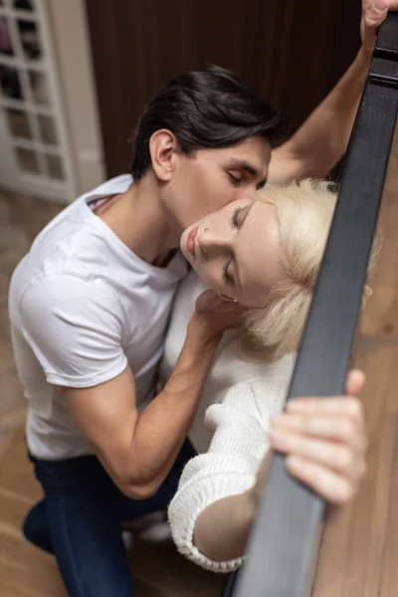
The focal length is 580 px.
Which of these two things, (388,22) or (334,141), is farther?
(334,141)

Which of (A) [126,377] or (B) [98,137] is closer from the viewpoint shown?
(A) [126,377]

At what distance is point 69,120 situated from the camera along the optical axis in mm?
2268

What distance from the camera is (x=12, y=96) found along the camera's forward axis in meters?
2.35

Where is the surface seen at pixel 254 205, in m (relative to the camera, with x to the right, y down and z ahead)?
(0.08, -0.14, 0.90)

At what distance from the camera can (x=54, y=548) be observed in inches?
55.1

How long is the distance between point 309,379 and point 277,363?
1.75ft

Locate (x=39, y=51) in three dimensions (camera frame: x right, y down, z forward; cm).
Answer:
(-59, -91, 214)

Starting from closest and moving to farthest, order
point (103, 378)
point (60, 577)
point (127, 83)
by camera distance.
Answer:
point (103, 378)
point (60, 577)
point (127, 83)

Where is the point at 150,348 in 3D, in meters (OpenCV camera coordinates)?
(-0.10, 0.11, 1.22)

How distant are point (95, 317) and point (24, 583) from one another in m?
0.95

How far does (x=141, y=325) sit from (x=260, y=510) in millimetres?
796

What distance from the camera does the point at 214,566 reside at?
69cm

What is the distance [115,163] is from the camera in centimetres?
229

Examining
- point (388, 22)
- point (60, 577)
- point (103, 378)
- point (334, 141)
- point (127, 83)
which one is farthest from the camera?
point (127, 83)

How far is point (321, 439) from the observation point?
422 millimetres

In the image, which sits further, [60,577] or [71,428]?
[60,577]

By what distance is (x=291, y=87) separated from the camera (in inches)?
71.2

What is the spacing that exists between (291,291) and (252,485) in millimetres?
303

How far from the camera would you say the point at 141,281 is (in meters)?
1.13

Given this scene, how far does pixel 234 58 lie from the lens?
179cm

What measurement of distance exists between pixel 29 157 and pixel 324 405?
2437mm

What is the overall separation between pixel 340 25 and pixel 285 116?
669mm
